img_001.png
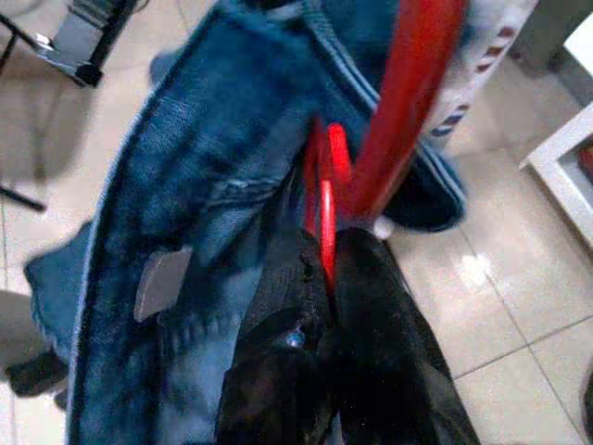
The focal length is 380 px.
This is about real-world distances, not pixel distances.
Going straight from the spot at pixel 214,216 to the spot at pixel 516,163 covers 125.2 cm.
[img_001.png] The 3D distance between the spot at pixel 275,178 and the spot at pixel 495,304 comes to 98.2 cm.
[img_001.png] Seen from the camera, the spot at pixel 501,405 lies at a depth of 83.5 cm.
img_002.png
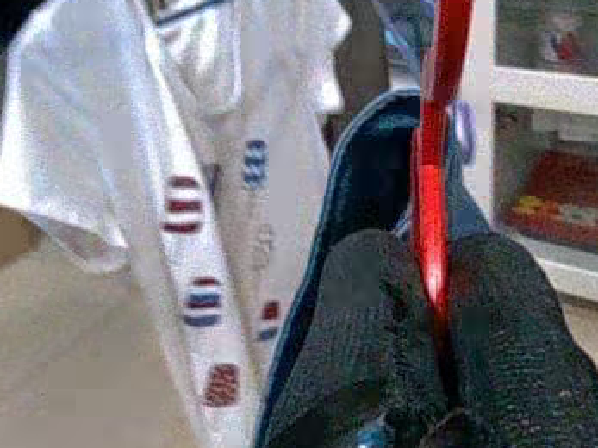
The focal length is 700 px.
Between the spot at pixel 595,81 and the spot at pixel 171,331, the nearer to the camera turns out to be the spot at pixel 171,331.
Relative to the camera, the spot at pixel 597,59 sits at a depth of 107.1 cm.
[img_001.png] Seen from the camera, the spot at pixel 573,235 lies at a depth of 104.9 cm.
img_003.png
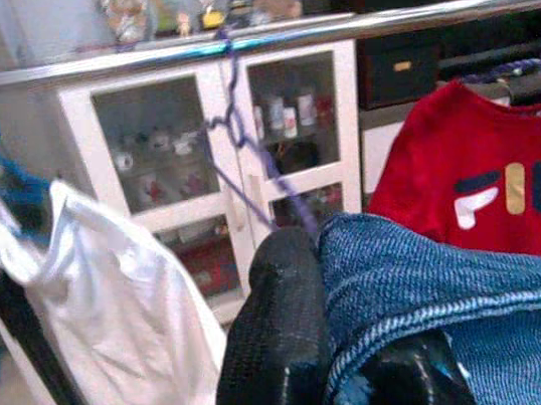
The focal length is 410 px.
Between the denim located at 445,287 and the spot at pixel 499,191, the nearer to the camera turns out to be the denim located at 445,287.
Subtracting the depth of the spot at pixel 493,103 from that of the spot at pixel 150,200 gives 60.1 cm.
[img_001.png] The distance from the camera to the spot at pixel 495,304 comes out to 93.8 cm.
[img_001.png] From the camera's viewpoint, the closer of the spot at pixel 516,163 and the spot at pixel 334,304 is the spot at pixel 334,304.
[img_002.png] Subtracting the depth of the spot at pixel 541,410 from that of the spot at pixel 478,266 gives 2.1 cm.
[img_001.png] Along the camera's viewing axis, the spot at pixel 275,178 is 13.7 cm out.
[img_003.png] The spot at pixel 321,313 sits 5.9 cm from the camera.
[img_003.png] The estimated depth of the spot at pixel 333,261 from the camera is 7.8 cm.
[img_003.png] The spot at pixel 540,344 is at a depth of 8.4 cm.
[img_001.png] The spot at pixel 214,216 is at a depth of 13.3 cm.
